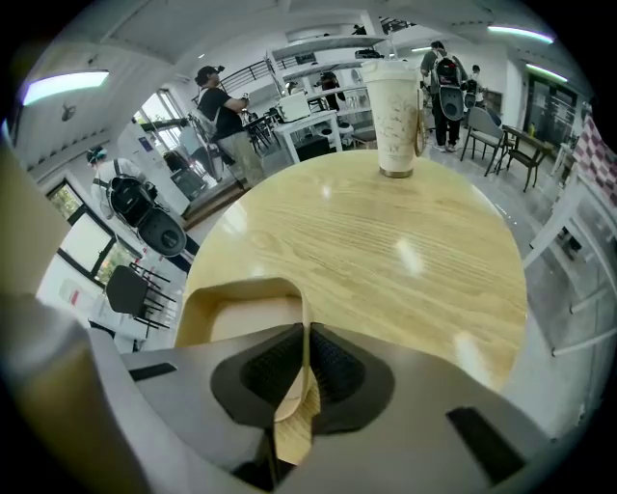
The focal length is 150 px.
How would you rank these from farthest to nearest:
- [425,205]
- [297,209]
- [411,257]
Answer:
[297,209] > [425,205] > [411,257]

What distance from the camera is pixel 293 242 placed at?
26.4 cm

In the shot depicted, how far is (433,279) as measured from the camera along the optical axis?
6.00 inches

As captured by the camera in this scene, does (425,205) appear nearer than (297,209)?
Yes

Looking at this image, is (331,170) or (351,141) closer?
(331,170)

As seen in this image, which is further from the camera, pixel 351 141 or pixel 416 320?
pixel 351 141

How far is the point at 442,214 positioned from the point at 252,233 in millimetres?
380

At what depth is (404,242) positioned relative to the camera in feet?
0.637

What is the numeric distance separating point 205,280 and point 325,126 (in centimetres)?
302.1

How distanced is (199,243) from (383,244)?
8.293 feet

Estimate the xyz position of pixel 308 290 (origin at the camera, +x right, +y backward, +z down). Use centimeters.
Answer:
(0.0, -20.2, 5.8)

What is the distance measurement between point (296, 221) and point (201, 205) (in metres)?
3.142

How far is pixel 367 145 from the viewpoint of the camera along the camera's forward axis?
1.278 metres

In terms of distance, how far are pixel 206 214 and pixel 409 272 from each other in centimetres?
309.3

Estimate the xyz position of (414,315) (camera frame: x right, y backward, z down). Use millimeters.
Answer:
(123, -141, 76)

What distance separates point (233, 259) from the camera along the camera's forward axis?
29.1 cm

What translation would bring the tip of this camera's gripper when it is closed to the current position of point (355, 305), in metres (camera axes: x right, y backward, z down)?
(0.065, -0.065, 0.016)

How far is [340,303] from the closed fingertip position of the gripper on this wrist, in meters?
0.088

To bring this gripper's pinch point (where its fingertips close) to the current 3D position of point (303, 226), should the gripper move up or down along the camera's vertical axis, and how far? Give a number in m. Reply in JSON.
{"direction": "up", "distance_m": 0.100}

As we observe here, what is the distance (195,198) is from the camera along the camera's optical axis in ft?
9.480

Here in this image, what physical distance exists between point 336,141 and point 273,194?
149.0 centimetres

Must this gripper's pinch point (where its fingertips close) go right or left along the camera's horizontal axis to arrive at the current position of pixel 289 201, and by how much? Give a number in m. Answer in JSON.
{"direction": "left", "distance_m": 0.040}

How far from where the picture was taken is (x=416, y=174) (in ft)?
0.869

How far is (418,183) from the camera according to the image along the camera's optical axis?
0.248 meters

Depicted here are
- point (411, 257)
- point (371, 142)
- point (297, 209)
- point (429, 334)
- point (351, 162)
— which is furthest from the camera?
point (371, 142)

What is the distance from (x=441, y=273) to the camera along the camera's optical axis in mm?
152

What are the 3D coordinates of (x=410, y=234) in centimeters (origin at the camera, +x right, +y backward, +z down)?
(15.7, -19.8, -2.4)
